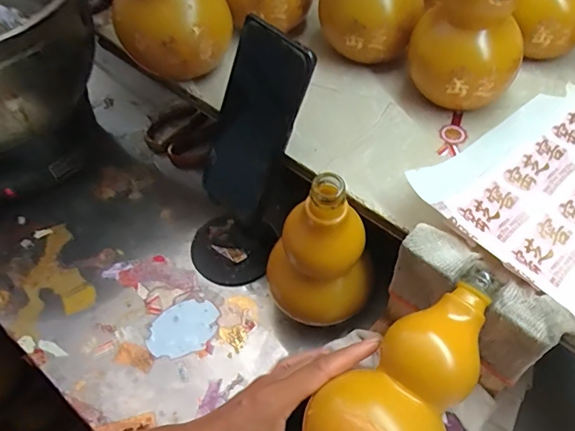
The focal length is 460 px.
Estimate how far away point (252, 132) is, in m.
0.403
